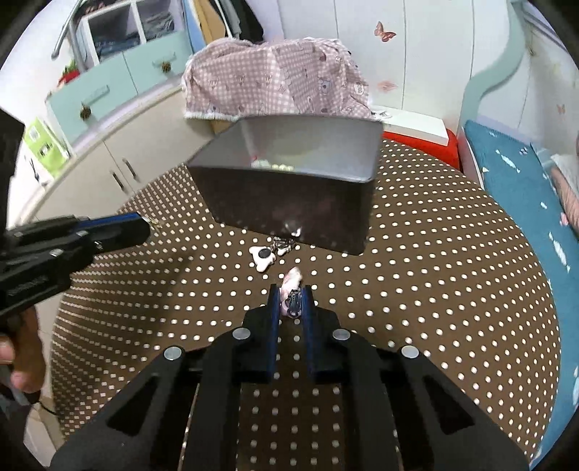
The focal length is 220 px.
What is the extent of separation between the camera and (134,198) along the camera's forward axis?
0.909 ft

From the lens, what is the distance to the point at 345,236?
5.93 inches

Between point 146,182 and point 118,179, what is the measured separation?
144 mm

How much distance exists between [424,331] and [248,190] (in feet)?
0.503

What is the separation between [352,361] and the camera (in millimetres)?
63

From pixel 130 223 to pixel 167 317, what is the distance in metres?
0.081

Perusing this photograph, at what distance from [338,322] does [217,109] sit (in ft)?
3.381

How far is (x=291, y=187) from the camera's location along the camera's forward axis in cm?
13.4

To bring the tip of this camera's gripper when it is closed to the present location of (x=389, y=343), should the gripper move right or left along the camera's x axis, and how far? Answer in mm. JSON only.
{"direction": "right", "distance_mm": 61}

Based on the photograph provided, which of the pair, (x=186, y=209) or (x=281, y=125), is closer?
(x=281, y=125)

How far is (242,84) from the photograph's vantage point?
0.703 metres

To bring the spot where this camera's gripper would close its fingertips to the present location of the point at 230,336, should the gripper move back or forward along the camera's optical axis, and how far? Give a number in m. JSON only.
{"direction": "back", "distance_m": 0.054}

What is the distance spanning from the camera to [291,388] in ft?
0.363

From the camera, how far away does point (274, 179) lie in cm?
13.4

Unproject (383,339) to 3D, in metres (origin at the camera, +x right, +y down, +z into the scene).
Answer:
(0.059, 0.064, 0.120)

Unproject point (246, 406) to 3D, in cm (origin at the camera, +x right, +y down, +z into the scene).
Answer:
(-2.6, 10.3, 10.5)

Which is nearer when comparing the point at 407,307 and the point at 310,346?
the point at 310,346

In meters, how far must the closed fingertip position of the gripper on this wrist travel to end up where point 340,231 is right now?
0.056

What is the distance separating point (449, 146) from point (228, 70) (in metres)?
1.068

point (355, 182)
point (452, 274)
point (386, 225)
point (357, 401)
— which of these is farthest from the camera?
point (386, 225)

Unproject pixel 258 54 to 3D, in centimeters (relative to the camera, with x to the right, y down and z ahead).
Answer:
(-10.5, -62.4, 57.4)

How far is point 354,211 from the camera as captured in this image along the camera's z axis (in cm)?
13.0

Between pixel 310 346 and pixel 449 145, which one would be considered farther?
pixel 449 145

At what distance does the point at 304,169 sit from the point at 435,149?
1.007 metres

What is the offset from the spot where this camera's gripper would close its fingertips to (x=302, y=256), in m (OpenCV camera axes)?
(0.009, -0.022, 0.041)

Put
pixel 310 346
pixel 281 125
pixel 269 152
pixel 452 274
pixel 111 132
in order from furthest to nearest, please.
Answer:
pixel 111 132, pixel 269 152, pixel 281 125, pixel 452 274, pixel 310 346

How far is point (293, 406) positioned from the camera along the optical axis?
0.103 m
